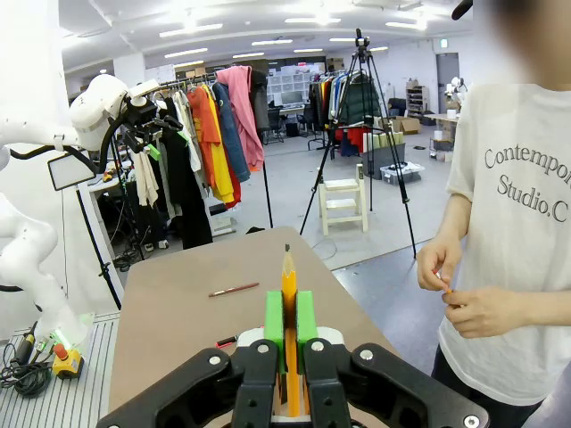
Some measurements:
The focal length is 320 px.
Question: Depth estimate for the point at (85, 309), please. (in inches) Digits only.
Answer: 73.0

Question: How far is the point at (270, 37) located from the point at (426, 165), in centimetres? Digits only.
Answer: 365.5

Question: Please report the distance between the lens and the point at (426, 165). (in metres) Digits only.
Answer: 4.702

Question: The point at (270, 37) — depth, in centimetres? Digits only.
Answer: 541.7

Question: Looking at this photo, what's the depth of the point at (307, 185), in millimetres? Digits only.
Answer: 4287

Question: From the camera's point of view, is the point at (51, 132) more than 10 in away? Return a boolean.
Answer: True

